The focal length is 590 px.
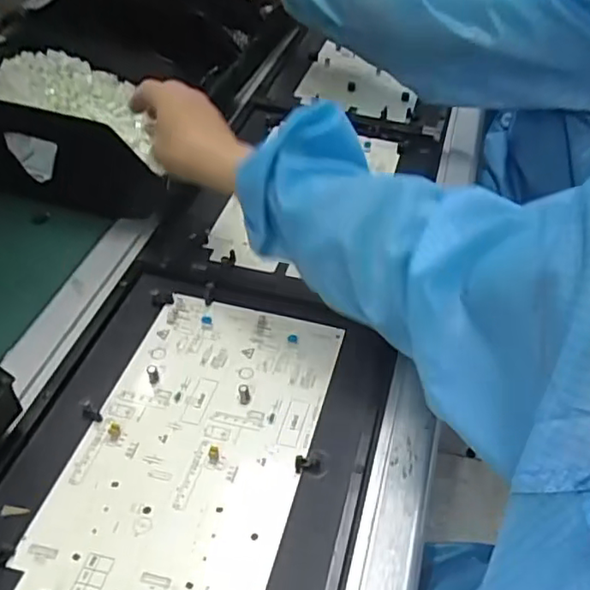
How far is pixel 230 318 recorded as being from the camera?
0.567 m

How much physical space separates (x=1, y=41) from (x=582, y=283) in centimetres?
63.3

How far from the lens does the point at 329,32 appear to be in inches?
30.99

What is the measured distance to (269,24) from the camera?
892mm

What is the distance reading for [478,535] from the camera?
1.132 meters

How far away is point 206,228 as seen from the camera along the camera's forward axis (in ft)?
2.123

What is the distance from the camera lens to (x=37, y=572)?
40.2 centimetres

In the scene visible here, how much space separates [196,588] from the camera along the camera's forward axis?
392mm

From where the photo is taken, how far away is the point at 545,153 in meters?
0.765

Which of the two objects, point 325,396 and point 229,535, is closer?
point 229,535

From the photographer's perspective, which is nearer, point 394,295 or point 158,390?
point 394,295

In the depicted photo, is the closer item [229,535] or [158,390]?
[229,535]

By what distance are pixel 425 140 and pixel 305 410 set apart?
1.429ft

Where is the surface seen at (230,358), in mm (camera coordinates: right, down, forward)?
(-56, 57, 531)

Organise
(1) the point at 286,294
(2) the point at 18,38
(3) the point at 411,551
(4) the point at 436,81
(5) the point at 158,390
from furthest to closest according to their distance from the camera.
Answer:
(4) the point at 436,81, (2) the point at 18,38, (1) the point at 286,294, (5) the point at 158,390, (3) the point at 411,551

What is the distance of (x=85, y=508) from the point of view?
17.05 inches

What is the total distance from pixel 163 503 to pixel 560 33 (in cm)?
61.0

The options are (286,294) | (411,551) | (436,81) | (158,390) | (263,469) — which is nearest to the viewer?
(411,551)

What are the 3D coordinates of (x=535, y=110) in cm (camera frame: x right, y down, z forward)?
(29.9, -22.7, 72.6)

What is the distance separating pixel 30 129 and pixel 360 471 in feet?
1.449

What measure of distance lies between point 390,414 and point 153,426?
0.631ft

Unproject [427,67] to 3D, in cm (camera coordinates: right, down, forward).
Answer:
(16.1, -27.1, 72.2)

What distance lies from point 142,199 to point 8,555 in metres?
0.356
